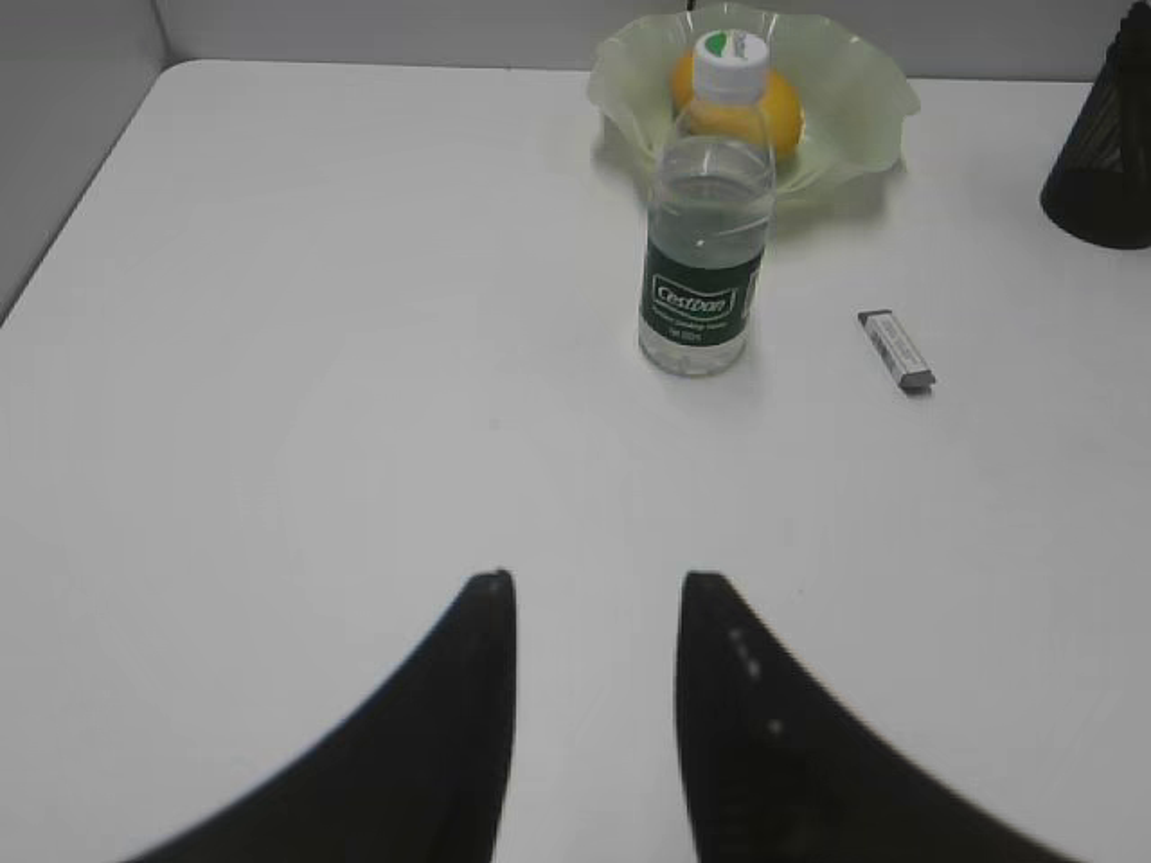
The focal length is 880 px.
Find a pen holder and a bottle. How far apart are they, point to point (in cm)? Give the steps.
Pen holder: at (1097, 189), depth ≈ 54.7 cm
Bottle: at (713, 187), depth ≈ 39.4 cm
Gap across the image ≈ 26.1 cm
Depth gap = 54.7 - 39.4 = 15.3 cm
Distance = sqrt(gap across the image^2 + depth gap^2) = sqrt(26.1^2 + 15.3^2) = 30.3 cm
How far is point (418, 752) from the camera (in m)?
0.076
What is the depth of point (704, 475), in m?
0.433
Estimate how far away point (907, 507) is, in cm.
42.4
